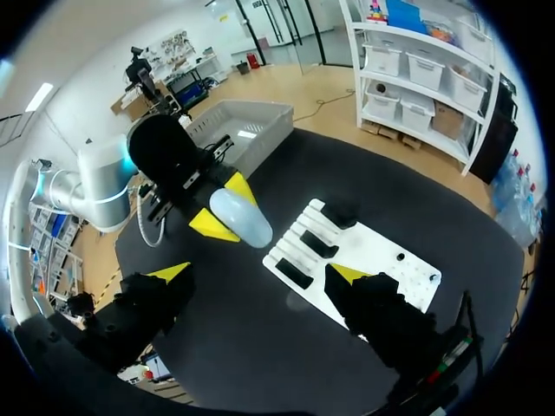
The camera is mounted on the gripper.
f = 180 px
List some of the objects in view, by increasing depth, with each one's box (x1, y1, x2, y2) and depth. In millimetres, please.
white plastic board: [263, 199, 441, 328]; 264 mm
white storage box: [186, 100, 293, 179]; 555 mm
white storage box: [365, 81, 400, 120]; 1031 mm
cardboard box: [402, 134, 421, 150]; 1128 mm
cardboard box: [379, 126, 400, 140]; 1249 mm
red fire extinguisher: [246, 53, 260, 69]; 3216 mm

